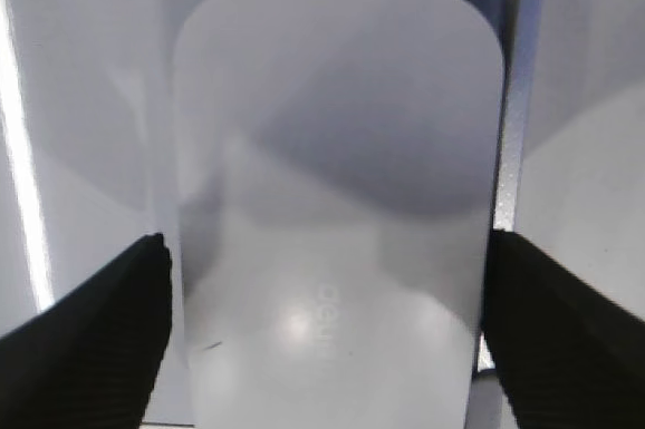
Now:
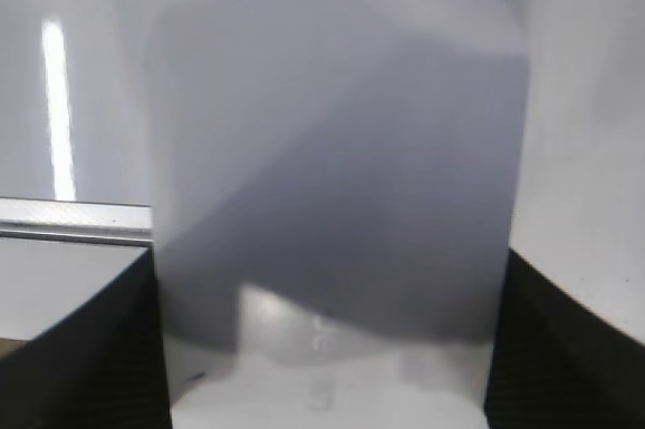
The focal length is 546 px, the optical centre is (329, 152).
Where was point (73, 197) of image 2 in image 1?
out of view
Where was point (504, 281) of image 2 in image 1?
on the gripper
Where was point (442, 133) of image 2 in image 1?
out of view
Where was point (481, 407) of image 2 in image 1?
moved
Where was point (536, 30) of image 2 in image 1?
[568, 166]
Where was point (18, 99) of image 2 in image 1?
out of view
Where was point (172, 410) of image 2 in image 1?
moved
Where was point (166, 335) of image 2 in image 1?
on the gripper
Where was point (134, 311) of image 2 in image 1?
on the gripper
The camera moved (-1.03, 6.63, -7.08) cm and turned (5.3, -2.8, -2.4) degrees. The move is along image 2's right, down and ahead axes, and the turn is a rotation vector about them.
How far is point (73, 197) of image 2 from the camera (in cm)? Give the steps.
Same point in image 1: out of view, so can't triangulate
Depth ≈ 24.9 cm
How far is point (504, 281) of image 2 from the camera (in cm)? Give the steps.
Same point in image 1: it moves with the camera, so can't triangulate
Depth ≈ 9.5 cm
